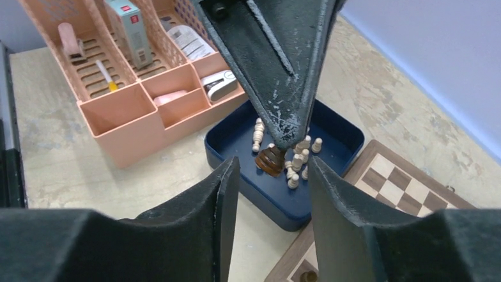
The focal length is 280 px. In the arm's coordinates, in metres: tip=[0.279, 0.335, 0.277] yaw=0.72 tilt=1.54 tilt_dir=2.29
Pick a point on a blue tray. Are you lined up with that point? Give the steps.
Blue tray: at (269, 201)
Where the gripper would land if it went straight down: (273, 161)
Offset right in the image: about 0.013 m
Offset up in the image: about 0.065 m, after correcting for the viewing angle (in raw pixels, the point is below the landing spot)
Image right, in the arm's axes = (cos(yaw), sin(yaw)) = (cos(0.72), sin(0.72)) = (0.752, 0.659)
Image up, in the arm's axes = (-sin(yaw), cos(yaw)) = (-0.659, 0.752)
Move = offset right * image right + offset up * image up = 0.013 * (0.752, 0.659) + 0.065 * (-0.659, 0.752) = (-0.033, 0.057) m
New position = tip + move = (0.279, 0.335) + (-0.033, 0.057) = (0.246, 0.392) m
Length of the move = sqrt((-0.033)^2 + 0.057^2) = 0.066 m
Lined up (within 0.02 m)? 0.066 >= 0.02, so no
